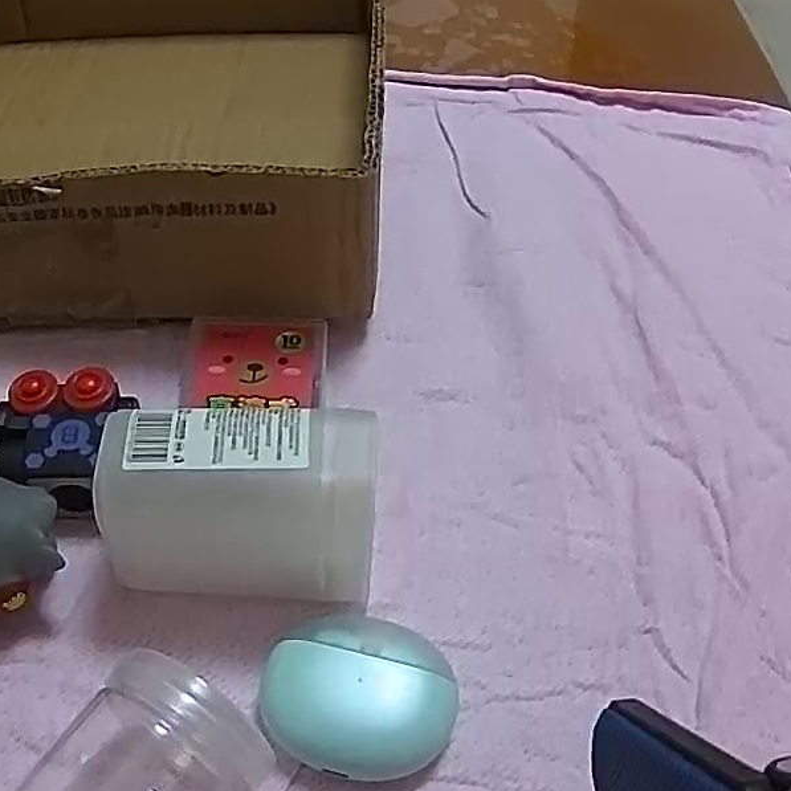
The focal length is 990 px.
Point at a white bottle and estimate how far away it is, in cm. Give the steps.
Pixel: (240, 500)
Opposite edges: (93, 489), (373, 508)
Span in pixels = sqrt((373 - 93)**2 + (508 - 489)**2) = 281 px
True span ~ 8.2 cm
Distance from the camera = focal length * true span / span in pixels = 990 * 8.2 / 281 = 28.9 cm
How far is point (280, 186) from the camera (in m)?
0.343
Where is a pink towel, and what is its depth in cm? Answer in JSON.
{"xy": [644, 427], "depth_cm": 36.3}
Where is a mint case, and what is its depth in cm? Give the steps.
Pixel: (359, 698)
Opposite edges: (261, 670), (455, 725)
Span in pixels = sqrt((455 - 261)**2 + (725 - 670)**2) = 202 px
True span ~ 6.0 cm
Distance from the camera = focal length * true span / span in pixels = 990 * 6.0 / 202 = 29.4 cm
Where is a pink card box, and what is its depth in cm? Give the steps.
Pixel: (260, 361)
Opposite edges: (189, 364), (322, 367)
Span in pixels = sqrt((322 - 189)**2 + (367 - 364)**2) = 133 px
True span ~ 5.1 cm
Distance from the camera = focal length * true span / span in pixels = 990 * 5.1 / 133 = 38.0 cm
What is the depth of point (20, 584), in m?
0.304
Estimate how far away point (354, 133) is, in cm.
46.3
